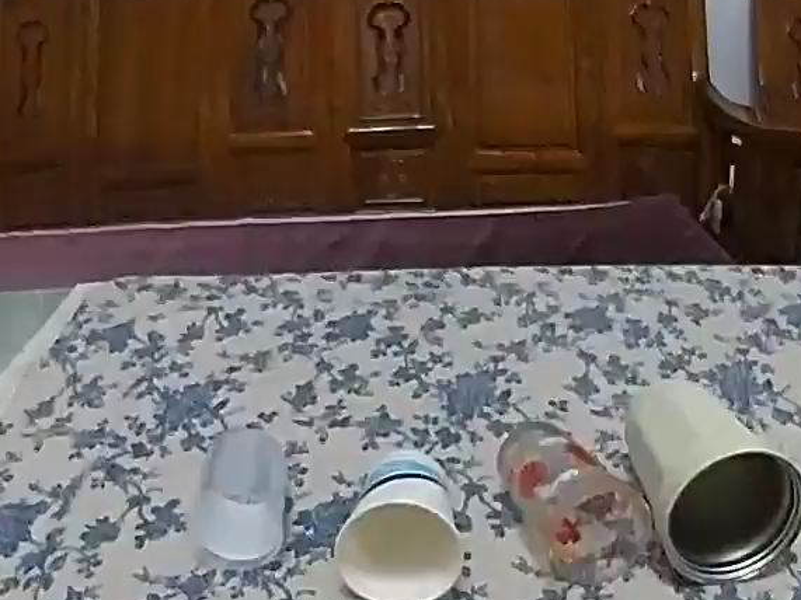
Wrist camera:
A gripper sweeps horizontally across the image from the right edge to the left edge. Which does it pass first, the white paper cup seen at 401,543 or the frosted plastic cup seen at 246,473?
the white paper cup
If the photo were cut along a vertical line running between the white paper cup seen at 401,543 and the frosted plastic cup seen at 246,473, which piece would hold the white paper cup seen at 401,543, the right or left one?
right
